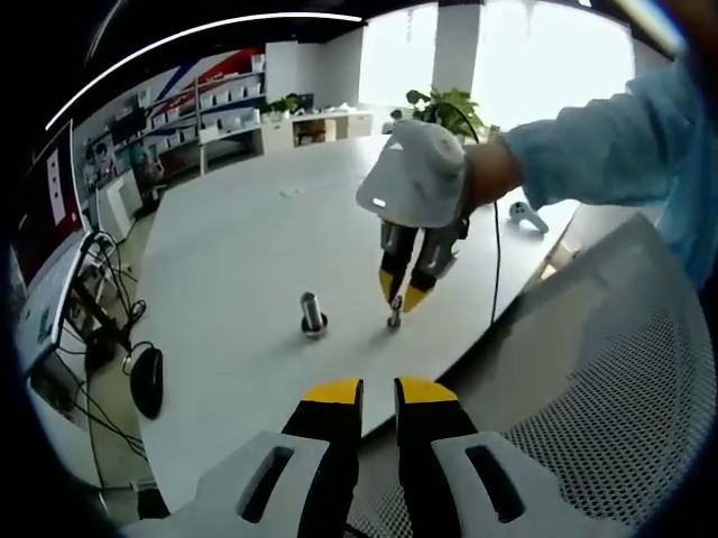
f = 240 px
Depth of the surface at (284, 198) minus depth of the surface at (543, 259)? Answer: 13.9 centimetres
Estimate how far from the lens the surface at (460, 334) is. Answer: 31.2 centimetres
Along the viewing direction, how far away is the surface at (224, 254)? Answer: 41.5 centimetres
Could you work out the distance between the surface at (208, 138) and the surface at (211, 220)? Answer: 235.3 centimetres
